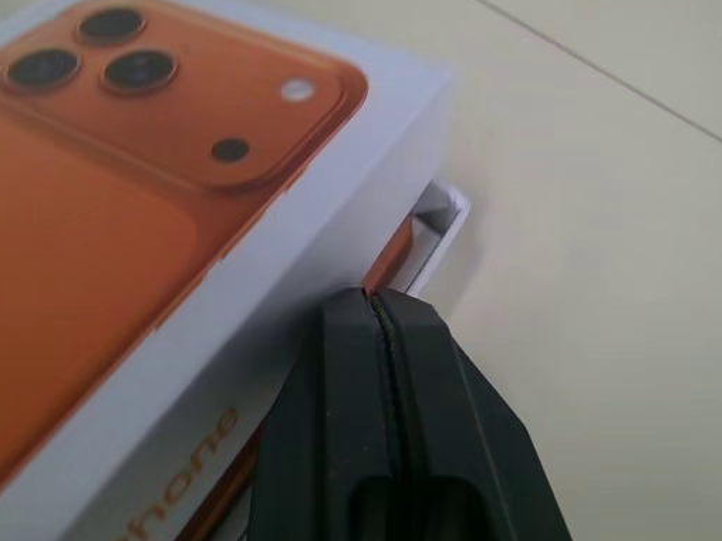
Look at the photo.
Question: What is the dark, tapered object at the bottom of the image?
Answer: A gripper

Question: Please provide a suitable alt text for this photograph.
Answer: A dark gripper is positioned at the edge of a partly opened white box with an orange picture on its lid.

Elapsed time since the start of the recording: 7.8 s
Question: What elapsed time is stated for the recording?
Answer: The stated elapsed time is 7.8 s.

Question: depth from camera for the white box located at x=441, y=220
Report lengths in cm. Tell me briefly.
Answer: Roughly 14.4 centimetres.

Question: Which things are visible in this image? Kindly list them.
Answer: Phone box, dark gripper fingers, pale tiled surface

